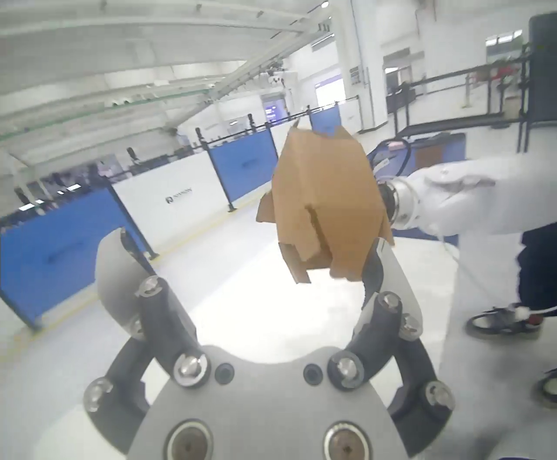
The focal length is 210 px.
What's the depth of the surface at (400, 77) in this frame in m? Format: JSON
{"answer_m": 5.65}
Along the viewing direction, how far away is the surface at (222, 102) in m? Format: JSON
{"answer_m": 5.94}
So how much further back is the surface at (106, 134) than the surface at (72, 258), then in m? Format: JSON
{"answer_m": 2.48}
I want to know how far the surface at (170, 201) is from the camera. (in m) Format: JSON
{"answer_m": 3.09}
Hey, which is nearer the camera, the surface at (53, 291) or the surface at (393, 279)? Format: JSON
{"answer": "surface at (393, 279)"}
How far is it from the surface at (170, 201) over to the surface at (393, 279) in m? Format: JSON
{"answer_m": 3.40}
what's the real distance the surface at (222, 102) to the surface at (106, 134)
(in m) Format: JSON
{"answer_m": 3.12}
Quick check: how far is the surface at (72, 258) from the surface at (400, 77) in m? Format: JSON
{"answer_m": 8.35}
